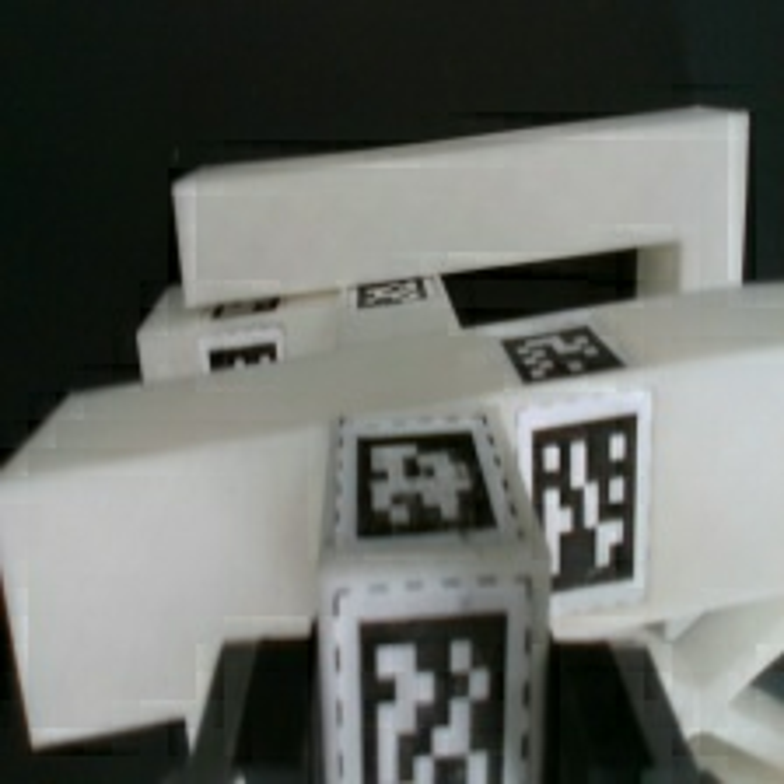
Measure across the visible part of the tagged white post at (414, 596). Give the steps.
Physical span ≈ 2.9 cm
Endpoints: (320, 596), (547, 596)
Span in pixels = 547 − 320 = 227 px
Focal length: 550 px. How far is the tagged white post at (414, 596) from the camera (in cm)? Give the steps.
Distance from the camera = focal length × physical span / span in pixels = 550 × 2.9 / 227 = 7.0 cm
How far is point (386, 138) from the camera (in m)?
0.189
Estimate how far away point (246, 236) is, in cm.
16.4
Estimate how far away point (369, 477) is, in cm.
8.1
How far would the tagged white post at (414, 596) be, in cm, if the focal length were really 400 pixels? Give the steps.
Distance from the camera = focal length × physical span / span in pixels = 400 × 2.9 / 227 = 5.1 cm
